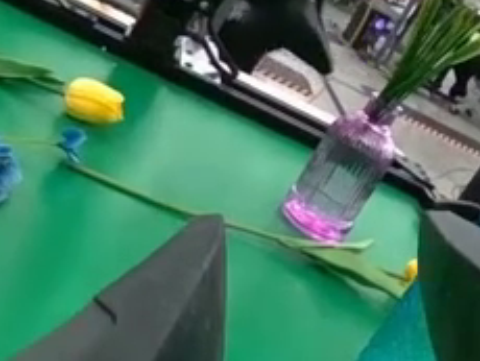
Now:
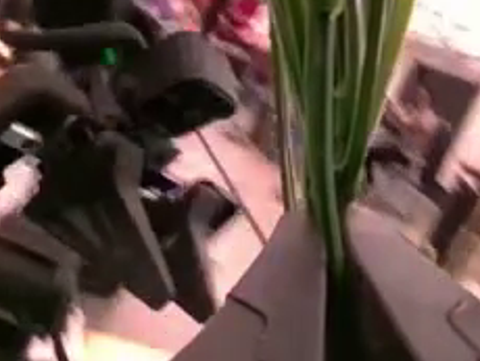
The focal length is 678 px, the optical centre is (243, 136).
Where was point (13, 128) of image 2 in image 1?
moved
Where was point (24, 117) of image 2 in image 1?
moved
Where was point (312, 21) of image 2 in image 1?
moved
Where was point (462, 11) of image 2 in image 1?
out of view
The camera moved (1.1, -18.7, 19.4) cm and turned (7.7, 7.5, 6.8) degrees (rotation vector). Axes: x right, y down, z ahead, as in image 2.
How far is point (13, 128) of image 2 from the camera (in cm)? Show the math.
Match in image 1: it moved, so can't triangulate
Depth by eye ≈ 29.6 cm
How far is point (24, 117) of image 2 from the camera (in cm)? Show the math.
Match in image 1: it moved, so can't triangulate
Depth by eye ≈ 29.8 cm
